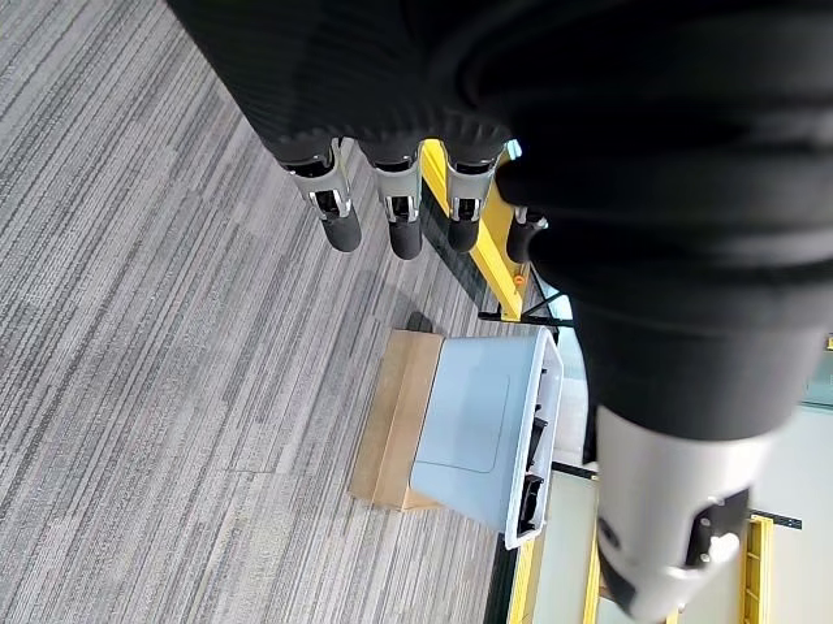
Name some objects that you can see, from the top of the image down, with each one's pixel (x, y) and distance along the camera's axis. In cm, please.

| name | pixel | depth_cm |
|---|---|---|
| black plastic part | [344, 234] | 16.0 |
| black plastic part | [462, 234] | 17.6 |
| black plastic part | [405, 238] | 17.8 |
| light blue plastic bin | [487, 393] | 92.2 |
| black plastic part | [539, 424] | 98.9 |
| brown cardboard box | [387, 450] | 96.5 |
| black plastic part | [532, 484] | 97.8 |
| black plastic part | [729, 515] | 6.5 |
| black plastic part | [624, 594] | 8.1 |

